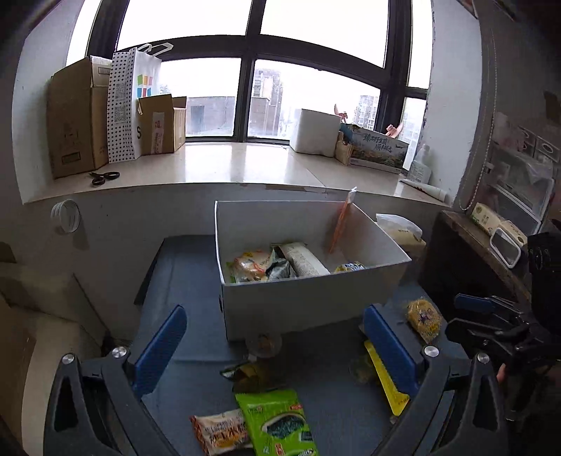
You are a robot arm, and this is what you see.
Query: Okay, point (x=434, y=192) versus point (x=292, y=329): which one's closer to the camera?
Result: point (x=292, y=329)
Query: From this vantage point, how far off is point (x=269, y=85)? A rough figure will do.
Result: 78 cm
Query: need distance point (x=356, y=379) to point (x=316, y=205)
A rough figure will do.
Result: 33 cm
Query: I wonder if point (x=356, y=379) is further away from the camera than point (x=377, y=341). Reply YES or NO.
Result: YES
